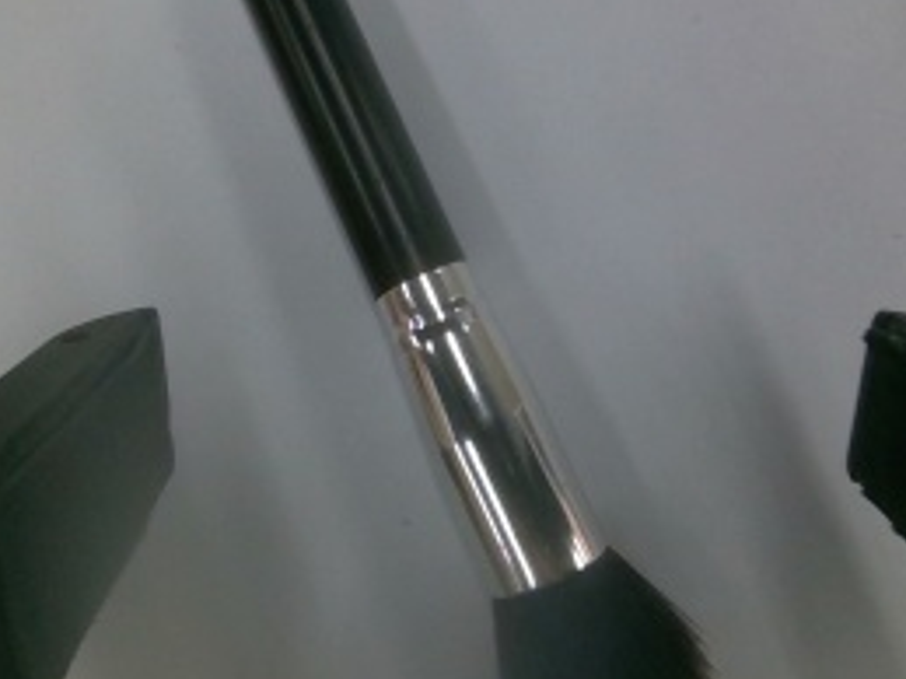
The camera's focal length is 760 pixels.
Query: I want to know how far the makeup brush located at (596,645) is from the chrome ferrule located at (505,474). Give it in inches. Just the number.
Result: 1.1
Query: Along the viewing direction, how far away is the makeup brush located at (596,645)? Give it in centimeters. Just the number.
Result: 10.7
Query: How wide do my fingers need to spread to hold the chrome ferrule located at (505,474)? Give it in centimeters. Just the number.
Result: 1.6
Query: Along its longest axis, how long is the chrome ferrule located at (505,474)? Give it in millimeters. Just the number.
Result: 50
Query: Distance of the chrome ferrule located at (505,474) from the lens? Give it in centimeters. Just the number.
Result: 11.6
